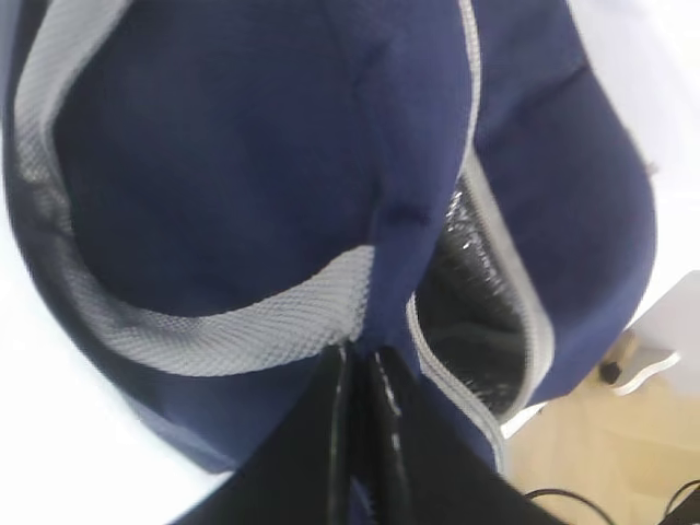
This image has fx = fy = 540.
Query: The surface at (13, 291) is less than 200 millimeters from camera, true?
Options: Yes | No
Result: No
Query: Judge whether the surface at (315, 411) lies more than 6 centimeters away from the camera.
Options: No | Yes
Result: Yes
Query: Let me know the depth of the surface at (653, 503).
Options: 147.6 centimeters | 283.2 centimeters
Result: 147.6 centimeters
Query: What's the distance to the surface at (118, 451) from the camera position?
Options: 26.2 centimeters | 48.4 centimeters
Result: 26.2 centimeters
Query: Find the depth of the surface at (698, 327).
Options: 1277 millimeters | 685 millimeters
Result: 1277 millimeters
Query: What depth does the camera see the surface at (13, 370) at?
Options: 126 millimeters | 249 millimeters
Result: 249 millimeters
